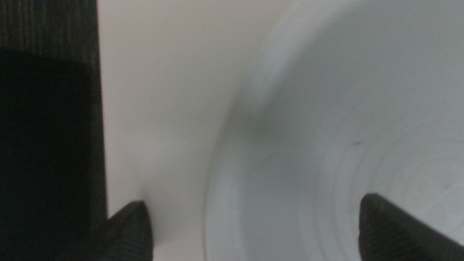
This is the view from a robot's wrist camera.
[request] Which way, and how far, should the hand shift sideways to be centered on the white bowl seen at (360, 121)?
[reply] Right: 1.6 inches.
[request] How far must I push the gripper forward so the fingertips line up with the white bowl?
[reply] 1.2 inches.
